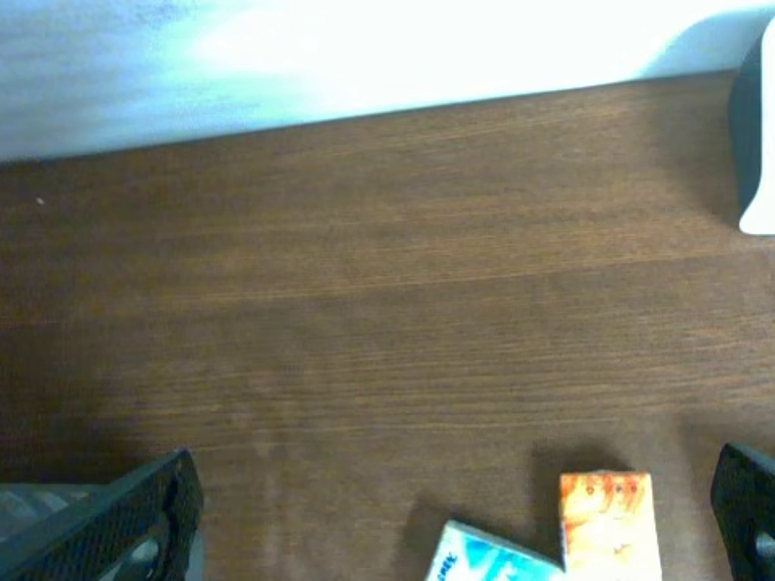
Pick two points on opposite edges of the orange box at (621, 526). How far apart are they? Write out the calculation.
Real size ≈ 5.4 cm
Edge pixels: (562, 531), (655, 524)
Size in the image = sqrt((655 - 562)^2 + (531 - 524)^2) = 93 px
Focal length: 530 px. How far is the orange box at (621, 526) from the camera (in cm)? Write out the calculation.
Depth = focal length * real size / size in the image = 530 * 5.4 / 93 = 30.8 cm
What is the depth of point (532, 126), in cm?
41.3
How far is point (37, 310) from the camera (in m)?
0.417
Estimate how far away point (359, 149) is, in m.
0.425
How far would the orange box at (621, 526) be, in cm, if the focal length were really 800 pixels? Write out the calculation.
Depth = focal length * real size / size in the image = 800 * 5.4 / 93 = 46.5 cm
